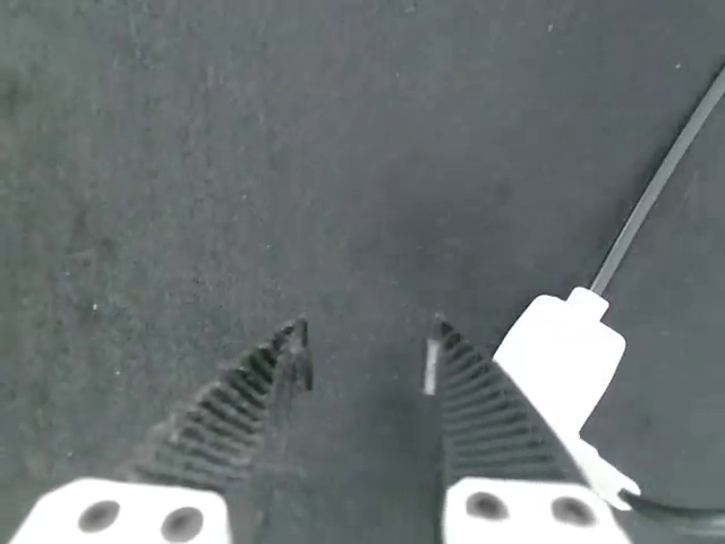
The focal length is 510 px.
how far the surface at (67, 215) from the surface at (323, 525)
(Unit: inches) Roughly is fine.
Approximately 5 inches
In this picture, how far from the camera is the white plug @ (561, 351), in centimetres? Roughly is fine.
Approximately 16 centimetres
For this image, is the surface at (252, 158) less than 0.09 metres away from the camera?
No
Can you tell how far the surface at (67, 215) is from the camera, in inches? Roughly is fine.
Approximately 6 inches
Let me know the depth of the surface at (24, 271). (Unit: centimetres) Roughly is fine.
Approximately 15 centimetres
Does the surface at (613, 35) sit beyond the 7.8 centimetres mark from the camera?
Yes
